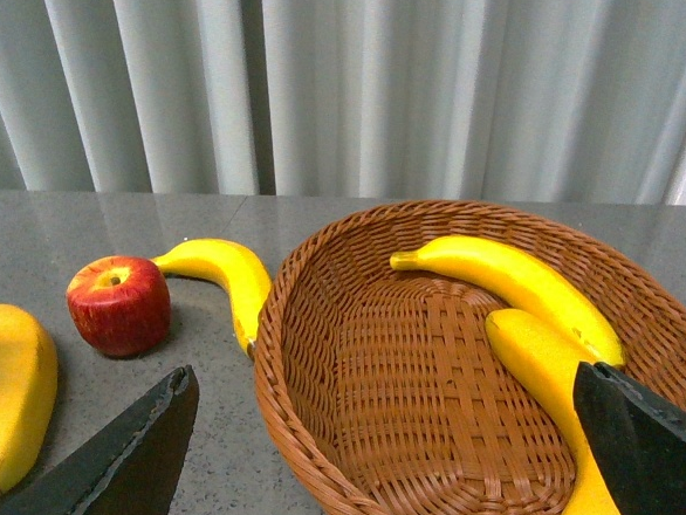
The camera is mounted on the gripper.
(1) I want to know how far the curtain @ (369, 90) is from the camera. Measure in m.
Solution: Around 0.58m
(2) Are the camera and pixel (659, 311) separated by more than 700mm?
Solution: No
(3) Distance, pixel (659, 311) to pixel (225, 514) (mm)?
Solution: Around 289mm
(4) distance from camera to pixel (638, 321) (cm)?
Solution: Around 31cm
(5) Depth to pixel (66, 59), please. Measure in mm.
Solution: Around 569mm
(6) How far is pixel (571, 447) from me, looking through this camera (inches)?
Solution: Around 10in
